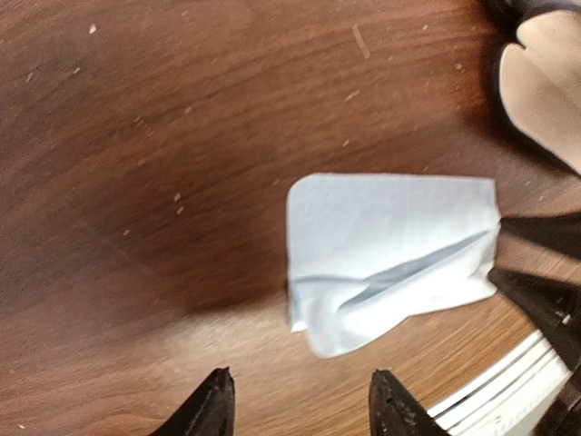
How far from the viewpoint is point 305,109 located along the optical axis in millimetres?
131

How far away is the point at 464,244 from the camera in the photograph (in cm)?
16.3

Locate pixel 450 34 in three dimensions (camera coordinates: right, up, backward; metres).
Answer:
(0.090, 0.114, -0.141)

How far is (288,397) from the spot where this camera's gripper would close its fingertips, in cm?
7.5

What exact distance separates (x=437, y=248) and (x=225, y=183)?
0.384 feet

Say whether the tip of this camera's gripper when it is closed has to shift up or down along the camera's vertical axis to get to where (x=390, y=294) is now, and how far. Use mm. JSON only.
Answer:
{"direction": "up", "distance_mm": 19}

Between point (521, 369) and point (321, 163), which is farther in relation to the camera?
point (521, 369)

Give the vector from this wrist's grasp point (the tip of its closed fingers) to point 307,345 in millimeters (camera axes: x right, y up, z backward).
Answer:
(4, -8, -57)

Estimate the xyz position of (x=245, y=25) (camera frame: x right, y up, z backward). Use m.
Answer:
(-0.024, 0.092, -0.117)

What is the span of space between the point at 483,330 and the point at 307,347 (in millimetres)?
132

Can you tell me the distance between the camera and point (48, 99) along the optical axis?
0.101 metres

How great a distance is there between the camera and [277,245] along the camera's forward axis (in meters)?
0.138

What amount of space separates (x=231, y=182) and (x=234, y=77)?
4.7 cm

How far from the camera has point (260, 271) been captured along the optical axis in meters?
0.138

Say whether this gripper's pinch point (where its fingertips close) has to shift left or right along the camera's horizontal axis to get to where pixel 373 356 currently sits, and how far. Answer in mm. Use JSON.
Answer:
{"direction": "right", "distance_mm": 42}

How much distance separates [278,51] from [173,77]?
48 mm

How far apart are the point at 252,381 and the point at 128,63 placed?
0.167 m

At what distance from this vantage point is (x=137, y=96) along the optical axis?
4.43 inches

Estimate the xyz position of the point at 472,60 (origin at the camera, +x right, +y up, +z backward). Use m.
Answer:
(0.106, 0.102, -0.147)

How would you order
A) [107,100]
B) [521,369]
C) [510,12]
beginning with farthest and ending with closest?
[521,369] > [510,12] > [107,100]

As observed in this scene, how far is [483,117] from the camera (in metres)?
0.154

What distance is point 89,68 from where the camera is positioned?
0.341 feet

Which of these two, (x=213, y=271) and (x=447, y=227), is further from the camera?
(x=447, y=227)

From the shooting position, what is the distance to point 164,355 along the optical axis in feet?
0.440

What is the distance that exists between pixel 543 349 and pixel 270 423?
10.29 inches

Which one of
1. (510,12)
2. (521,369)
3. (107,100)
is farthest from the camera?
(521,369)
